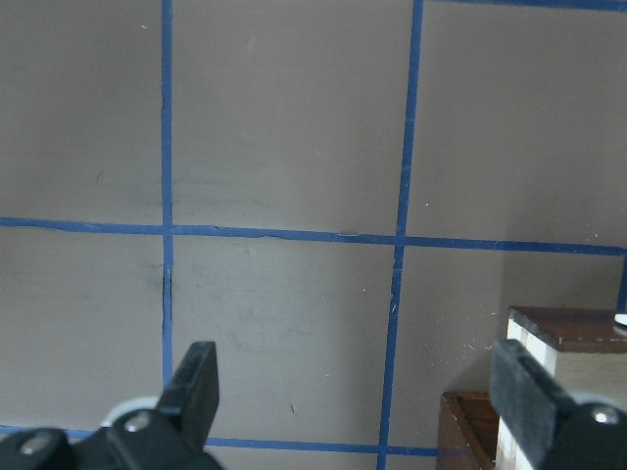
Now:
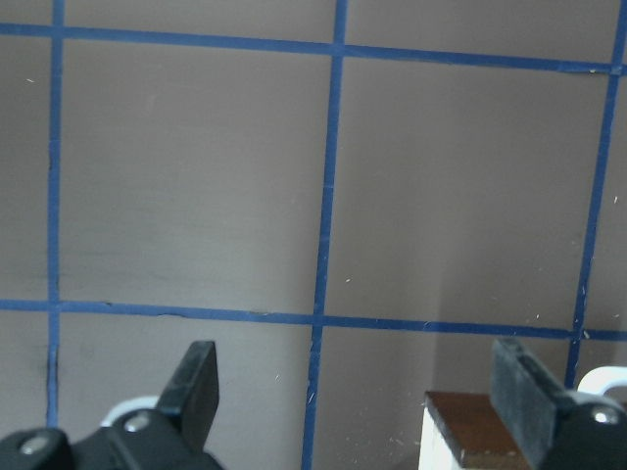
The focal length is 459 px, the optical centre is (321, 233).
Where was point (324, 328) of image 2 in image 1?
[406, 247]
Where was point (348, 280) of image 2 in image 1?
[427, 204]
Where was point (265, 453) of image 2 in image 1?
[352, 359]
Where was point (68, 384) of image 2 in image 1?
[180, 299]
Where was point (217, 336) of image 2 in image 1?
[310, 255]
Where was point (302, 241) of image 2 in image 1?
[386, 169]
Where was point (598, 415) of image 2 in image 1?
on the gripper
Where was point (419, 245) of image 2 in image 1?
[491, 171]
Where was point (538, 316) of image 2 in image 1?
[597, 235]
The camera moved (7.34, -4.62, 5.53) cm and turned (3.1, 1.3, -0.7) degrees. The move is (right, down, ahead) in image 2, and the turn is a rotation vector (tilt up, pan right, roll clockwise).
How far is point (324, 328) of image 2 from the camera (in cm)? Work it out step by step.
Match in image 1: (406, 247)
Lens distortion: small
Corrected for the turn = (406, 247) rotated by (-3.1, -1.3, 0.7) degrees = (395, 273)
Parallax in x = 395 - 324 = 71 px
Pixels from centre = 395 - 321 = 74 px
Depth = (focal length * move right - pixels from centre * move ahead) / parallax = (459 * 7.34 - 74 * 5.53) / 71 = (3369.06 - 409.22) / 71 = 2959.84 / 71 = 41.7 cm
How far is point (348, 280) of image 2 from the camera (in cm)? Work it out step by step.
Match in image 1: (427, 204)
Lens distortion: small
Corrected for the turn = (427, 204) rotated by (-3.1, -1.3, 0.7) degrees = (416, 230)
Parallax in x = 416 - 348 = 68 px
Pixels from centre = 416 - 321 = 95 px
Depth = (focal length * move right - pixels from centre * move ahead) / parallax = (459 * 7.34 - 95 * 5.53) / 68 = (3369.06 - 525.35) / 68 = 2843.71 / 68 = 41.8 cm
